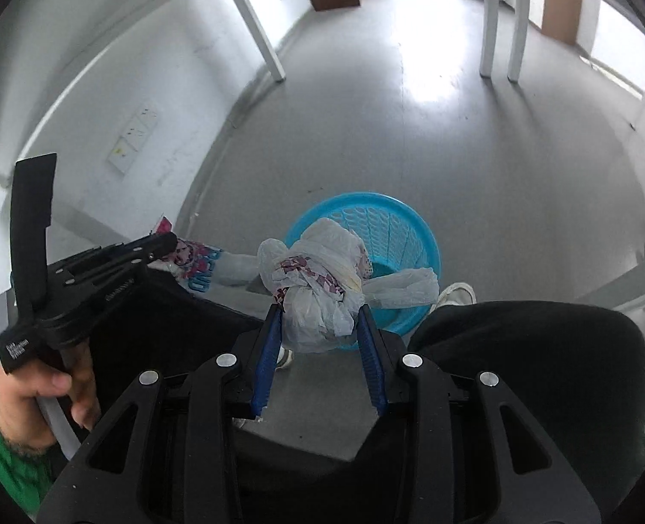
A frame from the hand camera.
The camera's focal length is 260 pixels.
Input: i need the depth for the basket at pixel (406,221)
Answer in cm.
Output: Looks like 43.3cm.
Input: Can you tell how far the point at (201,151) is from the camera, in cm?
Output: That's 87.5cm.
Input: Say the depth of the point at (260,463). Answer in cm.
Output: About 20.5cm.
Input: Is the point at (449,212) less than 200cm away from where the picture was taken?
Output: Yes
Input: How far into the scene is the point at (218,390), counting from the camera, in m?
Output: Estimated at 0.063m.
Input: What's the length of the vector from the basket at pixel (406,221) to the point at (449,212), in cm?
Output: Somewhere around 30.7cm.
